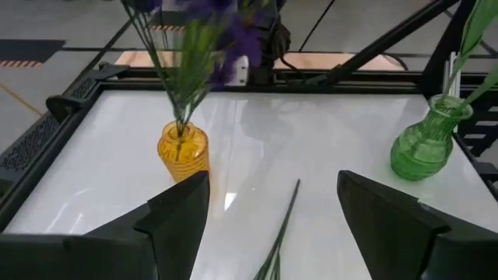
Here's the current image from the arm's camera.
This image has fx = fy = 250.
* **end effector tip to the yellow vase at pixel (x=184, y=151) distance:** 25.6 cm.
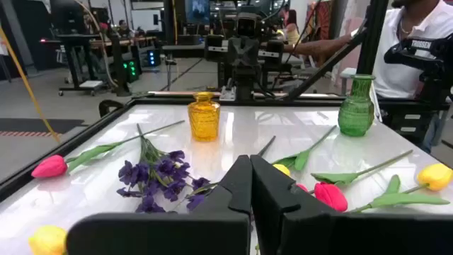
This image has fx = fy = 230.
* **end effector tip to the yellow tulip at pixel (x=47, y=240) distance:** 25.0 cm.
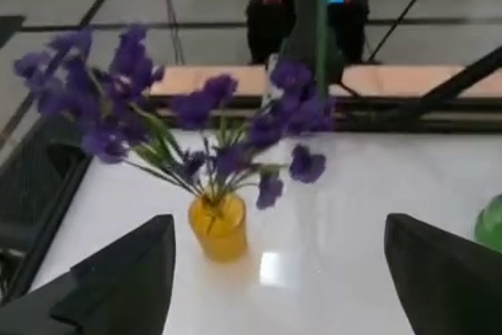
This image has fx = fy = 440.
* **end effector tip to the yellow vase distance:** 41.9 cm.
